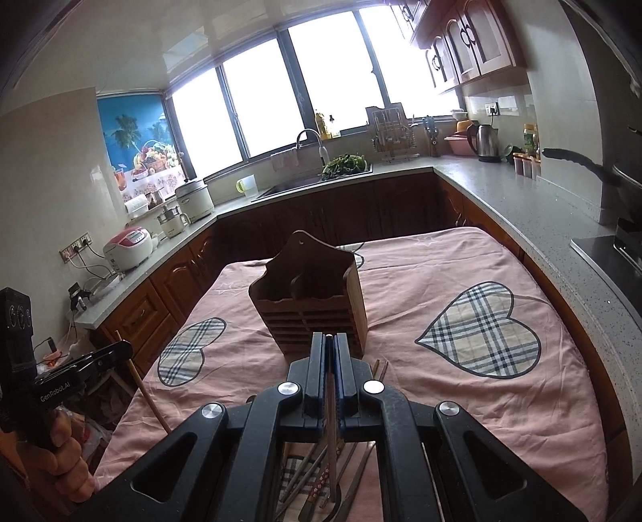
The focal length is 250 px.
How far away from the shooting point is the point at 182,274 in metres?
1.231

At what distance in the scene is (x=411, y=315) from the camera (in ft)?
1.305

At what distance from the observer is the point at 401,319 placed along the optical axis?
1.302ft

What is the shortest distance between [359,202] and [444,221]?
1.610 feet

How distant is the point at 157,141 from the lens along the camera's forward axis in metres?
1.669

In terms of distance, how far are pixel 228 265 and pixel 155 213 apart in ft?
4.427

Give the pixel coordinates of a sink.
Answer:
(313, 180)

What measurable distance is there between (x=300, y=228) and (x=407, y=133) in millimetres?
972

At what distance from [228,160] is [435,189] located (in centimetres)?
186.3

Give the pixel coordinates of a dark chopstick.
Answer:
[331,401]

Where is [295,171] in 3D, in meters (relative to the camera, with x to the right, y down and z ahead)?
(-0.243, -0.821, 1.820)

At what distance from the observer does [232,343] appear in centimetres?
44.5

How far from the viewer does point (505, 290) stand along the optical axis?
0.352m

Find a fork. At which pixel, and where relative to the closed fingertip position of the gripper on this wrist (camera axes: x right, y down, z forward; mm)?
(321, 482), offset (-6, 193, 74)

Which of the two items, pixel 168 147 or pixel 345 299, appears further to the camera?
pixel 168 147

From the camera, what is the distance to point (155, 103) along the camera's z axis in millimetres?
1548

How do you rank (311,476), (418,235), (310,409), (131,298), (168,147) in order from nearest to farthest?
(310,409)
(311,476)
(418,235)
(131,298)
(168,147)

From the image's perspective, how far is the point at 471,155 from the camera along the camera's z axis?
49.83 inches

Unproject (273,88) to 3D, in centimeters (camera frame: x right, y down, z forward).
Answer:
(-46.0, -161.4, 165.1)

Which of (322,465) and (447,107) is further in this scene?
(447,107)
